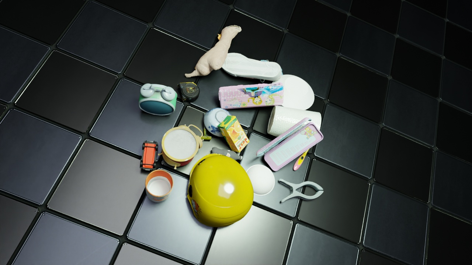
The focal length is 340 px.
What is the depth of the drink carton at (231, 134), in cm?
116.1
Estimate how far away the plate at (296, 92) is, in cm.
128.1
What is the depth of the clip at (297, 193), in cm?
118.5
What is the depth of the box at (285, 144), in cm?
114.2
